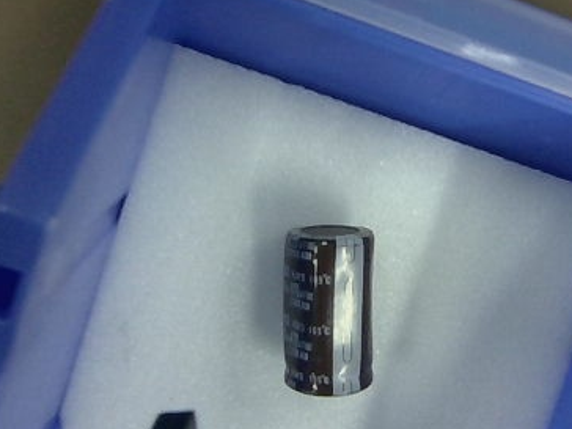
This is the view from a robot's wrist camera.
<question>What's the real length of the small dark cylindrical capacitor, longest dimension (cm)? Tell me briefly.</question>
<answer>Somewhere around 5.4 centimeters.</answer>
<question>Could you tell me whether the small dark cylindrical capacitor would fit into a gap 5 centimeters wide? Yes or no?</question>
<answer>Yes</answer>
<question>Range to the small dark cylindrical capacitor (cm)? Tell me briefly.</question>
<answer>22.7 centimeters from the camera.</answer>
